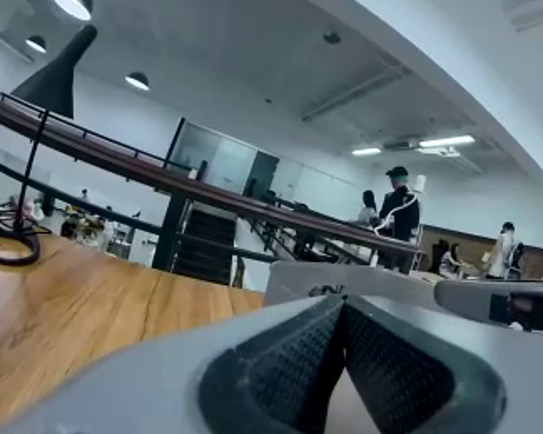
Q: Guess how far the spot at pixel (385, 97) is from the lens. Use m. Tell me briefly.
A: 3.91 metres from the camera.
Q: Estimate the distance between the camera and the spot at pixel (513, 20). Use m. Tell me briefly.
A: 1.27 metres or so.
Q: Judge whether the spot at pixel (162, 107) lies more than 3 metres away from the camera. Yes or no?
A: Yes.
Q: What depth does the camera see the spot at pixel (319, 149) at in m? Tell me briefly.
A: Maybe 6.04 metres.
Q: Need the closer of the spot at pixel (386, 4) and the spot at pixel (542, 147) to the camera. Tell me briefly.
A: The spot at pixel (386, 4), I think.
